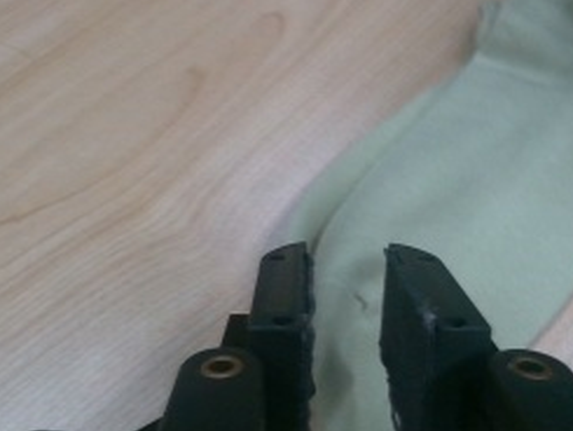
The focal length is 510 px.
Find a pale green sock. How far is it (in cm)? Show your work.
Pixel: (508, 174)
Edges: (395, 120), (562, 303)
Apparent span = √((562 − 395)² + (303 − 120)²) = 248 px
Actual span ≈ 8.3 cm
Depth = focal length × actual span / apparent span = 510 × 8.3 / 248 = 17.1 cm
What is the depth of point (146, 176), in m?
0.172
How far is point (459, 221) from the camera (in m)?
0.165
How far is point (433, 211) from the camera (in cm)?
16.5
